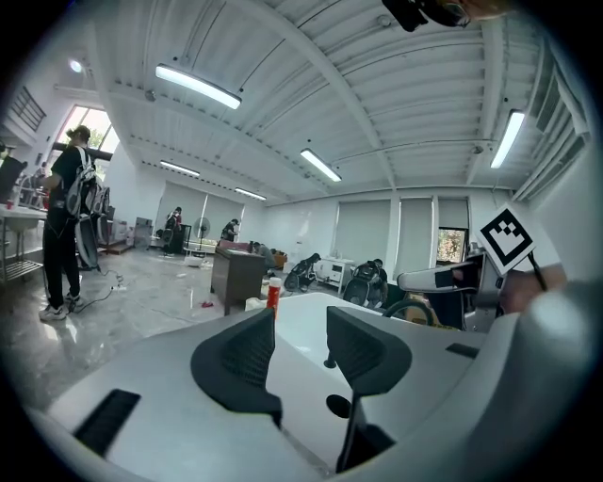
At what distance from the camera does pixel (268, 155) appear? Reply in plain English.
About 11.2 feet.

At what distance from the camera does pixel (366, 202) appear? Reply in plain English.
About 15.9 feet.

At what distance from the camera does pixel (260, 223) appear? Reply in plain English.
About 21.7 feet.

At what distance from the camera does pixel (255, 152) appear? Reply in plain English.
About 10.8 feet.

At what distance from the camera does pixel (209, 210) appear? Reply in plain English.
About 18.7 feet.

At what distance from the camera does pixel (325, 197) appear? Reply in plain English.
About 19.3 feet.

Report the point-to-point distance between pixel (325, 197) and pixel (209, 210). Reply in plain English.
They're about 17.0 feet apart.

